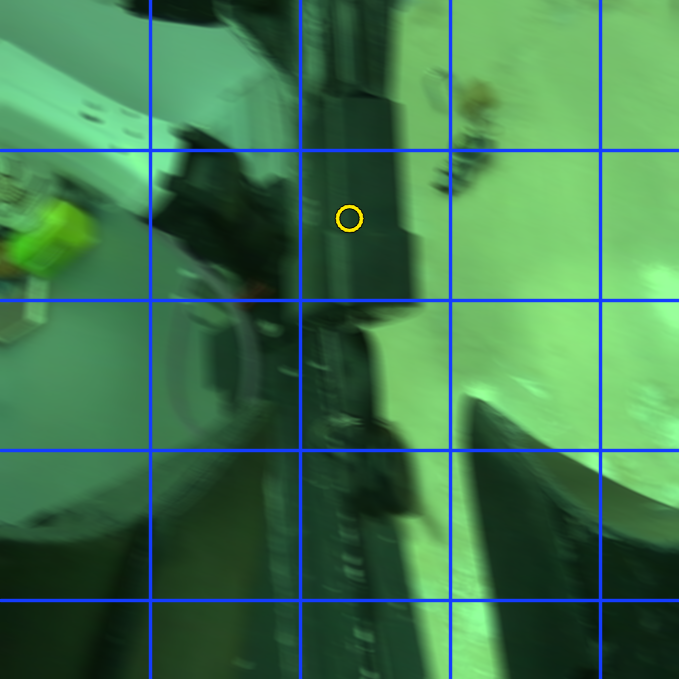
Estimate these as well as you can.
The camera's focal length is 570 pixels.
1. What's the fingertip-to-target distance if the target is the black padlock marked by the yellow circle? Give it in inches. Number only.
2.1
